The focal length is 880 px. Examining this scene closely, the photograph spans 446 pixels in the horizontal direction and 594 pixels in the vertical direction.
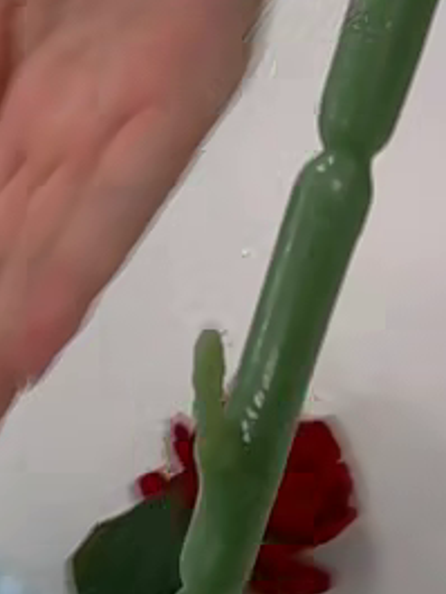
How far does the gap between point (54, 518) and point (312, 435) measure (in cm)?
17.5

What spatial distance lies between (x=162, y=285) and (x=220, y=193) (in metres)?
0.065

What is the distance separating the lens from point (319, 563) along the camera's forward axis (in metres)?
0.381

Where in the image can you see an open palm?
(90, 57)

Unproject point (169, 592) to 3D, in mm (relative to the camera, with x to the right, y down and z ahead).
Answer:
(-21, 112, 339)

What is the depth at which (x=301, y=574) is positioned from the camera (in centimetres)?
36.0

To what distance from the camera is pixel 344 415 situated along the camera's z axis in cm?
40.9

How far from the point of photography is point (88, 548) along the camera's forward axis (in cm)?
34.6

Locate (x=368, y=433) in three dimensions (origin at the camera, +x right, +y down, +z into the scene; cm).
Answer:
(6.3, 5.9, 39.8)

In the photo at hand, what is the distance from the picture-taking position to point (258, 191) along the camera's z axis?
510mm

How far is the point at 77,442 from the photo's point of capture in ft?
1.629

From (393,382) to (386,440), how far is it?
0.027 m

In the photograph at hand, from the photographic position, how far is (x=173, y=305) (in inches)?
19.88

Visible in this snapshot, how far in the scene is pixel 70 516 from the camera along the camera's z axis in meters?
0.473
